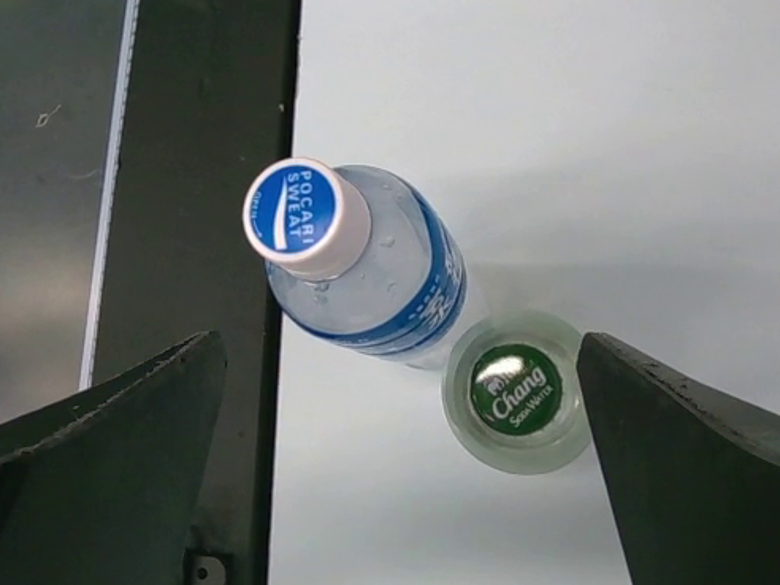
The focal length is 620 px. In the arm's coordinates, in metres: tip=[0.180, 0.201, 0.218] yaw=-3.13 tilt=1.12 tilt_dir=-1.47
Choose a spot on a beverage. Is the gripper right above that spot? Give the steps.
Beverage: pixel (363, 267)
Where the gripper would land: (445, 370)
Gap right in the picture: about -0.017 m
Gap up in the picture: about 0.026 m
Picture right, in the arm's axes = (cos(yaw), sin(yaw)) = (cos(-3.13), sin(-3.13)) = (-1.000, -0.012)
Picture up, in the arm's axes = (-sin(yaw), cos(yaw)) = (0.012, -1.000)
Move = gap right * picture right + gap up * picture up = -0.017 * (-1.000, -0.012) + 0.026 * (0.012, -1.000) = (0.017, -0.026) m
Target = tip + move = (0.180, 0.201) + (0.017, -0.026) = (0.197, 0.175) m
Length of the move = sqrt(0.017^2 + (-0.026)^2) = 0.031 m
Lined up (within 0.02 m)? 0.031 >= 0.02, so no
